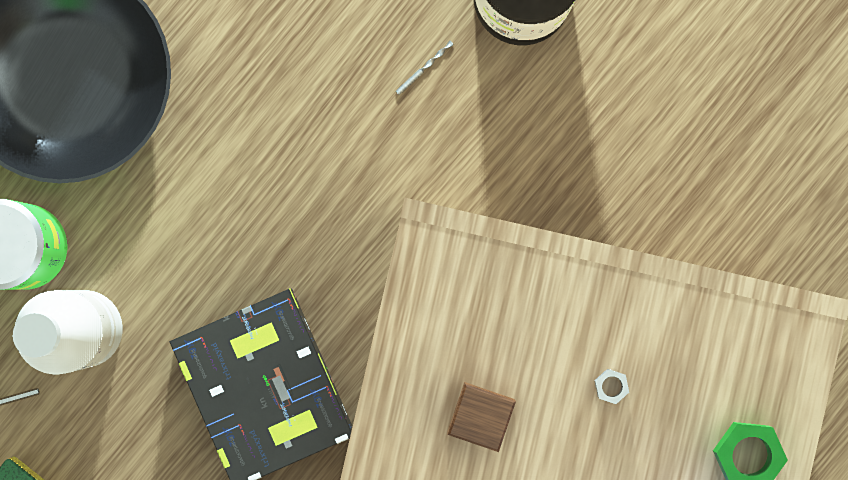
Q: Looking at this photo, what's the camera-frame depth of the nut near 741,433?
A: Estimated at 147 cm.
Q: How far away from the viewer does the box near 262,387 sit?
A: Somewhere near 179 cm.
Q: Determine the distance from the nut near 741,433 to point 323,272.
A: Estimated: 47 cm.
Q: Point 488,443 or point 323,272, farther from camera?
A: Point 323,272, it's more distant.
